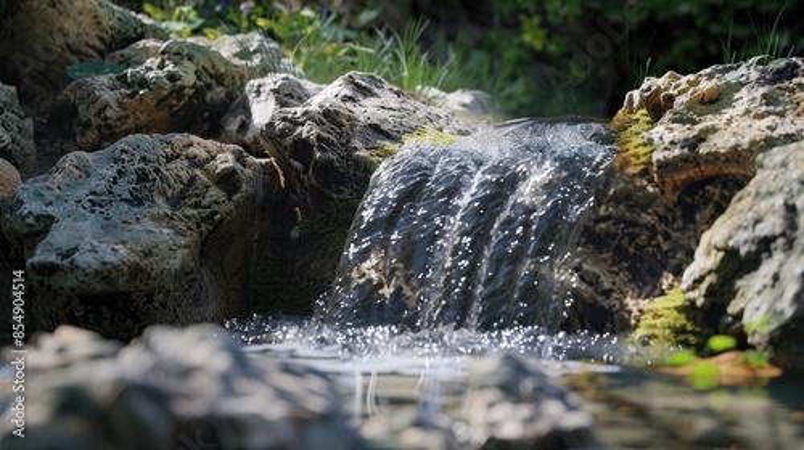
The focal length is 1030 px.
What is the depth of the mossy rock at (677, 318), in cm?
312.7
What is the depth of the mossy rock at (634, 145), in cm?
370.7
